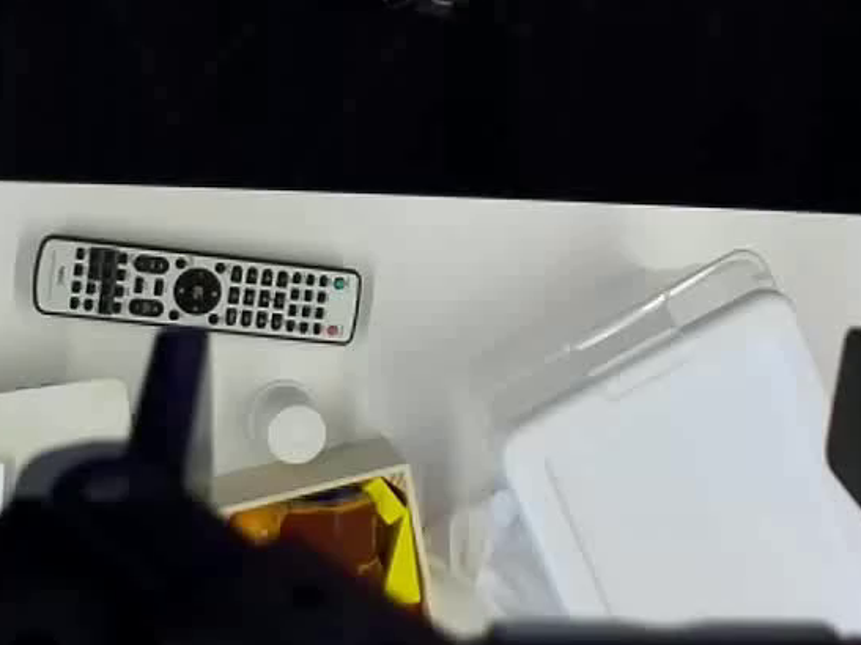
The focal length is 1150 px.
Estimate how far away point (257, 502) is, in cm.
72.3
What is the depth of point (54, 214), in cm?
72.5
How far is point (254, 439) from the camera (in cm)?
77.3
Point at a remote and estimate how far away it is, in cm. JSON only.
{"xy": [99, 279], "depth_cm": 72.1}
